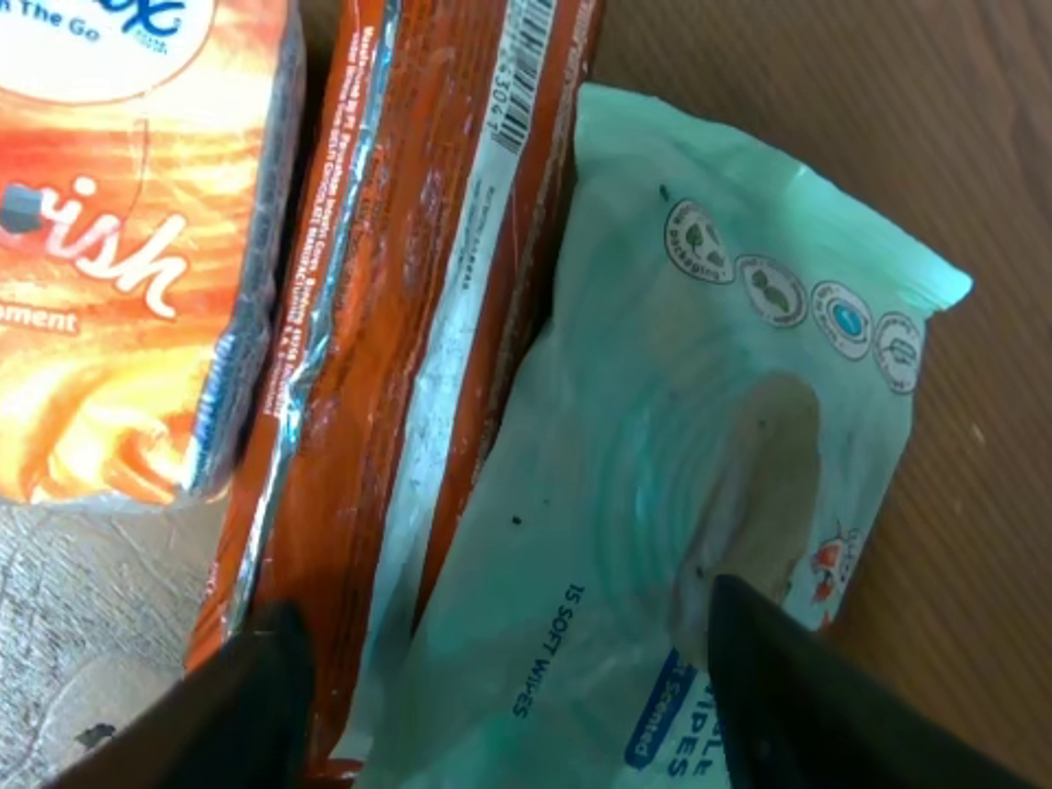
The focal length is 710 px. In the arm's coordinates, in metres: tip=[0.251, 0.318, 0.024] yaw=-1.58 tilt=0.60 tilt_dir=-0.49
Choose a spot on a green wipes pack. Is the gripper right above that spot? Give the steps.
Green wipes pack: at (676, 459)
Where the gripper would land: (483, 646)
Gap right in the image ≈ 0.027 m
Gap up in the image ≈ 0.025 m
Image right, in the arm's axes = (cos(yaw), sin(yaw)) = (cos(-1.58), sin(-1.58)) = (-0.009, -1.000)
Image up, in the arm's axes = (-sin(yaw), cos(yaw)) = (1.000, -0.009)
Move = gap right * image right + gap up * image up = 0.027 * (-0.009, -1.000) + 0.025 * (1.000, -0.009) = (0.025, -0.027) m
Target = tip + move = (0.251, 0.318) + (0.025, -0.027) = (0.276, 0.291) m
Length of the move = sqrt(0.025^2 + (-0.027)^2) = 0.037 m
Lined up (within 0.02 m)? 0.037 >= 0.02, so no
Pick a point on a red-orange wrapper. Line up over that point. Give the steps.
Red-orange wrapper: at (432, 242)
Where the gripper would land: (483, 646)
Gap right in the image ≈ -0.008 m
Gap up in the image ≈ 0.056 m
Image right, in the arm's axes = (cos(yaw), sin(yaw)) = (cos(-1.58), sin(-1.58)) = (-0.009, -1.000)
Image up, in the arm's axes = (-sin(yaw), cos(yaw)) = (1.000, -0.009)
Move = gap right * image right + gap up * image up = -0.008 * (-0.009, -1.000) + 0.056 * (1.000, -0.009) = (0.056, 0.007) m
Target = tip + move = (0.251, 0.318) + (0.056, 0.007) = (0.307, 0.325) m
Length of the move = sqrt(0.056^2 + 0.007^2) = 0.056 m
Lined up before the move (within 0.02 m)? 0.056 >= 0.02, so no
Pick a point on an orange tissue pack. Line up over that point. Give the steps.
Orange tissue pack: at (16, 242)
Where the gripper would land: (483, 646)
Gap right in the image ≈ -0.058 m
Gap up in the image ≈ 0.050 m
Image right, in the arm's axes = (cos(yaw), sin(yaw)) = (cos(-1.58), sin(-1.58)) = (-0.009, -1.000)
Image up, in the arm's axes = (-sin(yaw), cos(yaw)) = (1.000, -0.009)
Move = gap right * image right + gap up * image up = -0.058 * (-0.009, -1.000) + 0.050 * (1.000, -0.009) = (0.051, 0.058) m
Target = tip + move = (0.251, 0.318) + (0.051, 0.058) = (0.302, 0.376) m
Length of the move = sqrt(0.051^2 + 0.058^2) = 0.077 m
Lined up before the move (within 0.02 m)? 0.077 >= 0.02, so no
